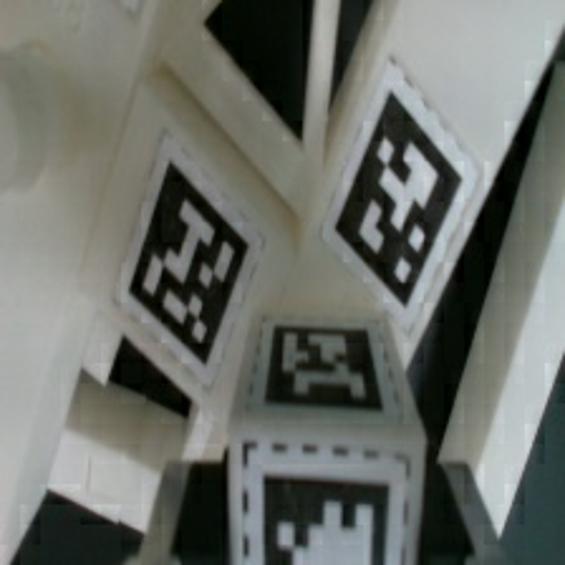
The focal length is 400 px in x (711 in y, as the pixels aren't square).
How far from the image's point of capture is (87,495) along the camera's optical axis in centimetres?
18.4

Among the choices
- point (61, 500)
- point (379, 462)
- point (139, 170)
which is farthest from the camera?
point (61, 500)

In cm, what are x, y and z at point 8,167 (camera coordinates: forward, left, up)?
(7.3, 5.1, 1.1)

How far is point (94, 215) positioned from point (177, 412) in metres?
0.126

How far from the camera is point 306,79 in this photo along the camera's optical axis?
0.179m

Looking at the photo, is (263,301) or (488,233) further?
(488,233)

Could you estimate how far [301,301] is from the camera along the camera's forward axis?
9.8 cm

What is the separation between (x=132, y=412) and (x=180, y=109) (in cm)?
13.2

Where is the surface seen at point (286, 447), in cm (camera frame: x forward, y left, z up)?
(6.5, 0.0, -1.5)

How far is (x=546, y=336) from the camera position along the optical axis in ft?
0.556

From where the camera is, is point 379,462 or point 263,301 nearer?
point 379,462

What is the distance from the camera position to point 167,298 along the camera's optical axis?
97 millimetres

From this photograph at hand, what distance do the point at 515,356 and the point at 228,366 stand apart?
0.134 meters

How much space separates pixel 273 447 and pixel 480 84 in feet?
0.213

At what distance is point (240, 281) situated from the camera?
0.097 metres

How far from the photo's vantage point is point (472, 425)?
0.190 metres

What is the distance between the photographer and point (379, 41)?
0.089 m

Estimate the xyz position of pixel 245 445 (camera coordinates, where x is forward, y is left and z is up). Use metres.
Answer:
(0.065, 0.007, -0.015)

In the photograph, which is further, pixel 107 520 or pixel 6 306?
pixel 107 520

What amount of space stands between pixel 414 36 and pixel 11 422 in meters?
0.111

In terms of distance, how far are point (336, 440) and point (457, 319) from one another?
15.5cm

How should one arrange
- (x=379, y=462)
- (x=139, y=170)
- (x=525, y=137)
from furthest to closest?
(x=525, y=137), (x=139, y=170), (x=379, y=462)

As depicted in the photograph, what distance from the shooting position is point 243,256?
96 millimetres
